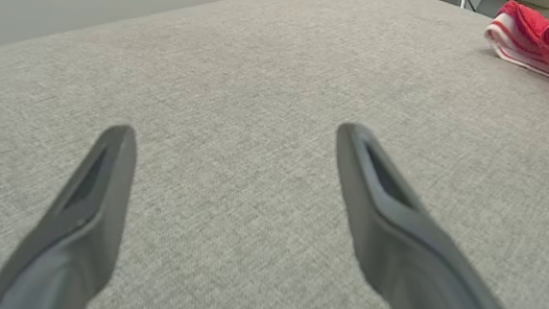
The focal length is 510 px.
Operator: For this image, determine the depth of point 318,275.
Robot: 17.1 centimeters
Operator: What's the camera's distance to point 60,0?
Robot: 50.6 centimeters
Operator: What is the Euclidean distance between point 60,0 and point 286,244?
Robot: 44.4 centimeters
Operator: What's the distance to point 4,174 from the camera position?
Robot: 17.7 centimeters
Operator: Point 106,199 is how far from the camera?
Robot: 8.3 centimeters
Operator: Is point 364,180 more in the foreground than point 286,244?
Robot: yes
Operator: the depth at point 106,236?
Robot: 8.2 centimeters
